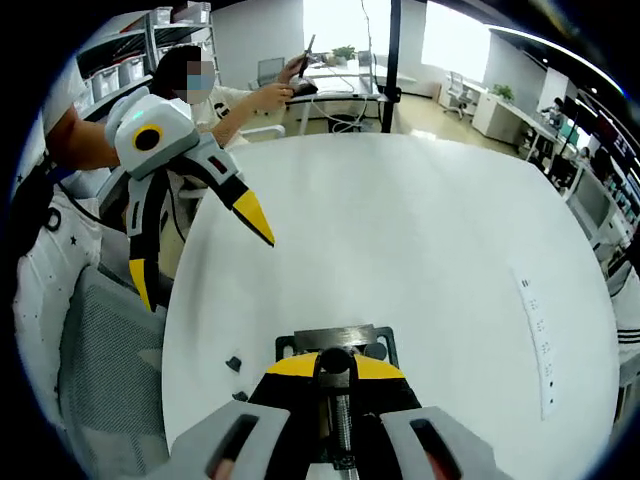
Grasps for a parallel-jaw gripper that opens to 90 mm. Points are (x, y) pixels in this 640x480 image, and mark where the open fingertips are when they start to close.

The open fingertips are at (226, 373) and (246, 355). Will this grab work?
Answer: Yes

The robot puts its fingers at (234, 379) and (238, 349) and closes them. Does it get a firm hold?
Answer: Yes

